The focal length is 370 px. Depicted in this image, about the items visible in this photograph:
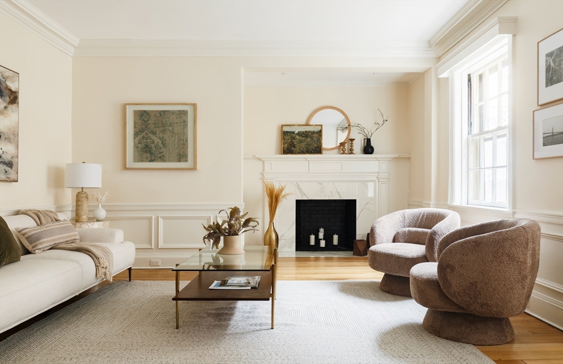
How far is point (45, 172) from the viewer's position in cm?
398

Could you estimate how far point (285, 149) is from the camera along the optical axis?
5.66 m

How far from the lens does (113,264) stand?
127 inches

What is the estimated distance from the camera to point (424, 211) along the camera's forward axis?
392 cm

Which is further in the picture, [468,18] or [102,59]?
[102,59]

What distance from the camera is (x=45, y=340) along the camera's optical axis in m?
2.33

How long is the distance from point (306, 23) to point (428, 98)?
1.86 metres

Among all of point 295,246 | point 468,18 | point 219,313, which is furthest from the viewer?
point 295,246

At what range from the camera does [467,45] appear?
3818 mm

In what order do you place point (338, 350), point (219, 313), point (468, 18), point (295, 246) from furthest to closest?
point (295, 246) > point (468, 18) > point (219, 313) > point (338, 350)

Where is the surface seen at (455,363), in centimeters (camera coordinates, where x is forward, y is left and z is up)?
(201, -94, -98)

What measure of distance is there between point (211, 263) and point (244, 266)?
0.89 ft

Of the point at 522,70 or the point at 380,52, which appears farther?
the point at 380,52

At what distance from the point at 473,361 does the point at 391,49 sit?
369 centimetres

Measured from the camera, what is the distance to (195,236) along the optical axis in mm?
4574

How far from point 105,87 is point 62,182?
124 centimetres

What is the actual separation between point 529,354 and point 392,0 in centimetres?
310

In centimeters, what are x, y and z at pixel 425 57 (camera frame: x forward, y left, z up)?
(465, -179, 155)

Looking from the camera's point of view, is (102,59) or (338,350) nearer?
(338,350)

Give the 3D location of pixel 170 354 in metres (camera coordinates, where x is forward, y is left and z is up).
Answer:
(2.13, 0.63, -0.98)

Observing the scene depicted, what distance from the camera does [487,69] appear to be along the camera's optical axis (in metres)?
3.78

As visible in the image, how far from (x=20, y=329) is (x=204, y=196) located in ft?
7.76

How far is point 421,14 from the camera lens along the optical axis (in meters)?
3.85
